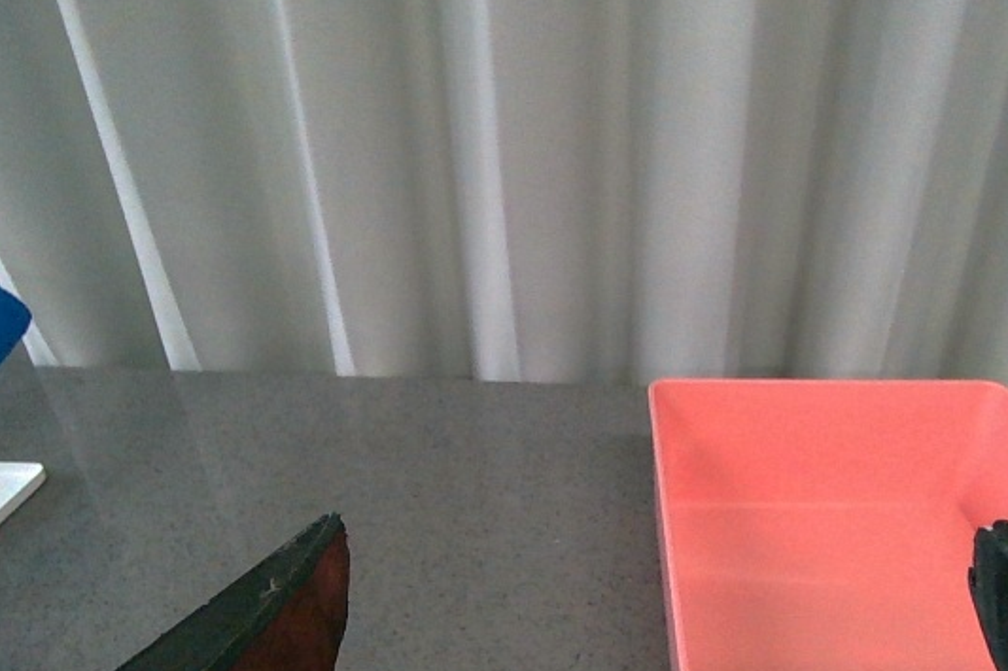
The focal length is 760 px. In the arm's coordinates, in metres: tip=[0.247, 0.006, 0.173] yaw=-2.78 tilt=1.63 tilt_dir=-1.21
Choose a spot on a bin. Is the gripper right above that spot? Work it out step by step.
Bin: at (872, 573)
Going straight down, the gripper lands: below the picture
Gap right in the picture ≈ 0.170 m
Gap up in the picture ≈ 0.294 m
Picture right, in the arm's axes = (cos(yaw), sin(yaw)) = (cos(-2.78), sin(-2.78)) = (-0.935, -0.354)
Picture up, in the arm's axes = (-sin(yaw), cos(yaw)) = (0.354, -0.935)
Move = gap right · picture right + gap up · picture up = 0.170 · (-0.935, -0.354) + 0.294 · (0.354, -0.935) = (-0.055, -0.335) m
Target = tip + move = (0.247, 0.006) + (-0.055, -0.335) = (0.192, -0.329) m
Distance to move = √((-0.055)² + (-0.335)²) = 0.339 m
Lined up (within 0.02 m)? 0.339 ≥ 0.02, so no
